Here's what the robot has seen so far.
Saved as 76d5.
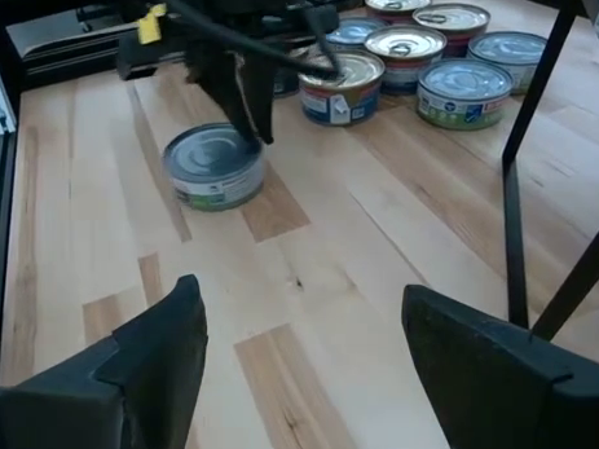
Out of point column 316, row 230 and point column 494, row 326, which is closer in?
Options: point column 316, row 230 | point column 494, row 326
point column 494, row 326
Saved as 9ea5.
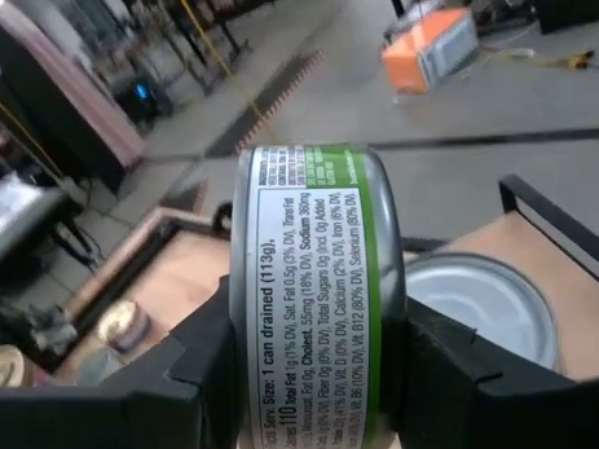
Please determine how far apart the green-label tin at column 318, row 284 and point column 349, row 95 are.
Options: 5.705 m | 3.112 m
3.112 m
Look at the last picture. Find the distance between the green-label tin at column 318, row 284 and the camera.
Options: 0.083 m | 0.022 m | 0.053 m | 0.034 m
0.083 m
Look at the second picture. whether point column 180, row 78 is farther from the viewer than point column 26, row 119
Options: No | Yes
Yes
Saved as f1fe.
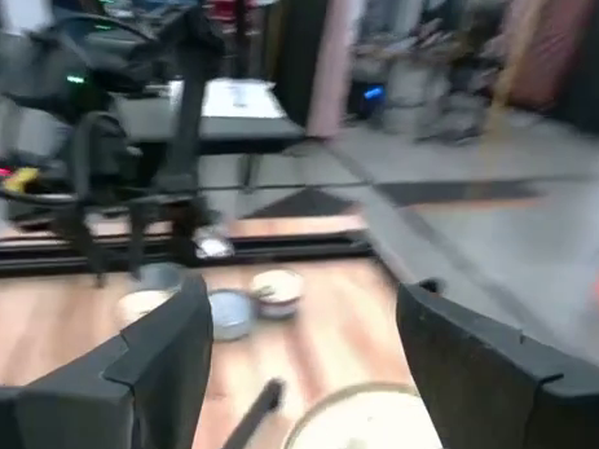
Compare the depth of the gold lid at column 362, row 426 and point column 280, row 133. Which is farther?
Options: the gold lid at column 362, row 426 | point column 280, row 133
point column 280, row 133
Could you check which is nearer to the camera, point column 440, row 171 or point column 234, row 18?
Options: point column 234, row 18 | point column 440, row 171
point column 234, row 18
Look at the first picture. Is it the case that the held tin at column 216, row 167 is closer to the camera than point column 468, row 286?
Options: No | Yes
No
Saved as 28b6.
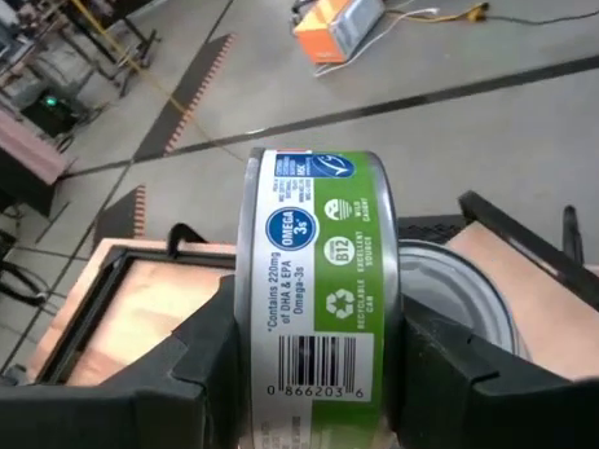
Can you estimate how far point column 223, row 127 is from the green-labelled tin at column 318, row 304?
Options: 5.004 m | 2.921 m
2.921 m
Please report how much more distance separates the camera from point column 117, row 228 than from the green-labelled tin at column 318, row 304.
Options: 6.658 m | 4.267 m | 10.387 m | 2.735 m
2.735 m
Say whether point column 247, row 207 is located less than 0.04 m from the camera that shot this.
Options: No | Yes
No
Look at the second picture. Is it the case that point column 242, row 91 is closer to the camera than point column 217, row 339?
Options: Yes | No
No
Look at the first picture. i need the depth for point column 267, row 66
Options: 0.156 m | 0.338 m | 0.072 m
0.338 m
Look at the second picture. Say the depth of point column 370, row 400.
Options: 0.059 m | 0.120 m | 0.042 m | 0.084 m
0.084 m
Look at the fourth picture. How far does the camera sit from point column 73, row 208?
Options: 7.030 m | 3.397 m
3.397 m
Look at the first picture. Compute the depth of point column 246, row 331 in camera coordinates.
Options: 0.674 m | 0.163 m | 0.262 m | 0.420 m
0.262 m
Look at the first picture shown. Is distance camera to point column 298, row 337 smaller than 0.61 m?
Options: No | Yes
Yes
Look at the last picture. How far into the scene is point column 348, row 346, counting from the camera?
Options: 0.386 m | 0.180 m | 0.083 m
0.083 m
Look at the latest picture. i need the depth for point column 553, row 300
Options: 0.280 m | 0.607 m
0.280 m
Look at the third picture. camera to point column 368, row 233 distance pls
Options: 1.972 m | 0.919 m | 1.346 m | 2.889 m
0.919 m
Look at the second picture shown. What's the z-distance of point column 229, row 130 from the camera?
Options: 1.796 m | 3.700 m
3.700 m
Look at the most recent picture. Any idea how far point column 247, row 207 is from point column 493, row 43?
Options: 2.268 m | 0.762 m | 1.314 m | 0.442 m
2.268 m
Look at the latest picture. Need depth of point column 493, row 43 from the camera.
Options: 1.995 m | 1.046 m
1.995 m
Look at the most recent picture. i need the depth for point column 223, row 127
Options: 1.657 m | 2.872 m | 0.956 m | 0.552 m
2.872 m
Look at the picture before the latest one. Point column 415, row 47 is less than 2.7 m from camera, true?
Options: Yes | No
No
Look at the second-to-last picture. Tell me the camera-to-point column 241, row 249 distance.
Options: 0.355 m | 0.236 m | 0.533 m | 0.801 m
0.801 m
